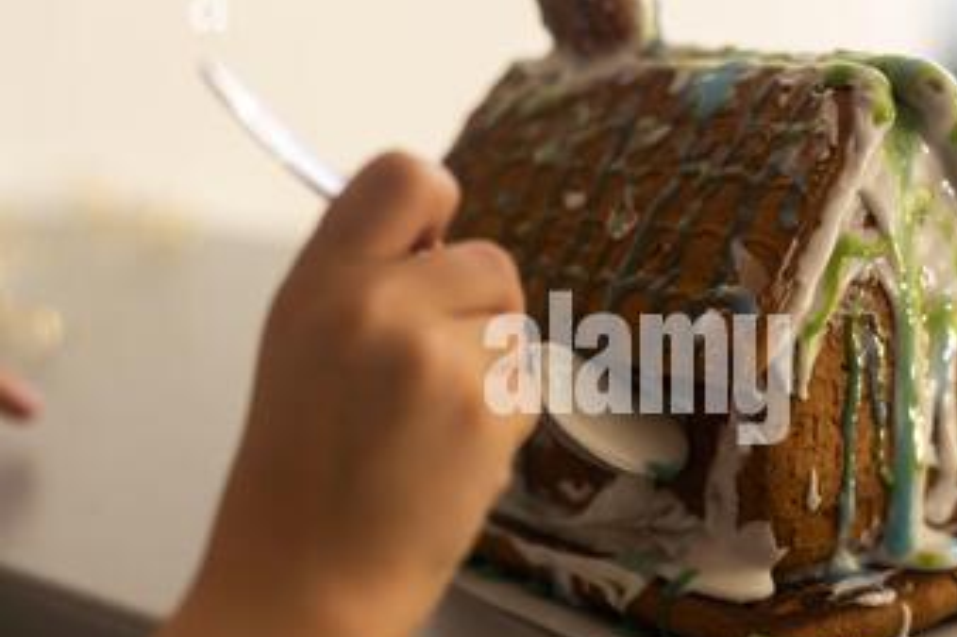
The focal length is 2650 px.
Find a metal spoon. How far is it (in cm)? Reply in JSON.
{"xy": [579, 428], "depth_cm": 64.7}
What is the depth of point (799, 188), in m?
0.62
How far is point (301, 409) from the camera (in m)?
0.53
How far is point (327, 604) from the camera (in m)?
0.52
